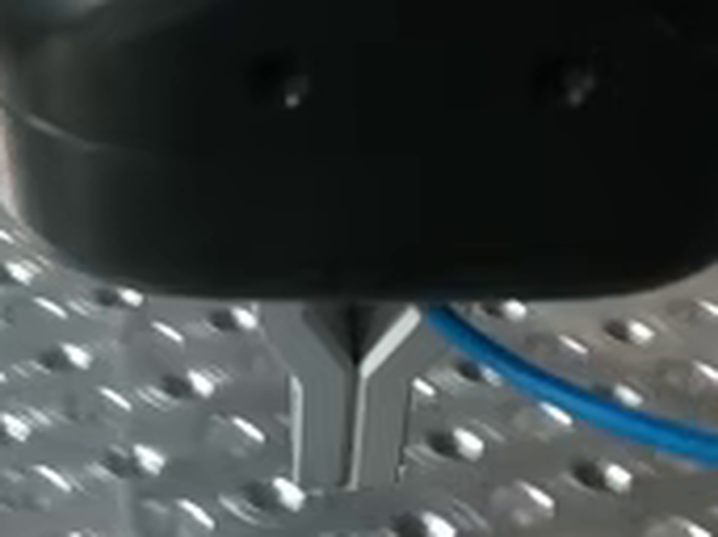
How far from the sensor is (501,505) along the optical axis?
0.167 meters

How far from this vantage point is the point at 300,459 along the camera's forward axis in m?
0.162

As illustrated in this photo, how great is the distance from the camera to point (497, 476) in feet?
0.565

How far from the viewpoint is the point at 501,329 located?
0.678 feet

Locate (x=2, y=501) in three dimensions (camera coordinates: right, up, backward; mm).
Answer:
(-46, -30, -158)

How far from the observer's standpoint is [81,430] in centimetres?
17.3

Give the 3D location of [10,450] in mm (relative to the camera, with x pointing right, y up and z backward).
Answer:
(-47, -25, -168)

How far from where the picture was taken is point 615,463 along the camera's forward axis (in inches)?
6.97

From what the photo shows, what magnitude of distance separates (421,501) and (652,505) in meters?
0.030

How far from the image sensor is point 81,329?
0.645ft

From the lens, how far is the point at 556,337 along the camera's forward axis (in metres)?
0.205

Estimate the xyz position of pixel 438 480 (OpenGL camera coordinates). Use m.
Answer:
(0.011, -0.028, -0.170)

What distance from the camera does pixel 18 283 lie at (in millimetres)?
207
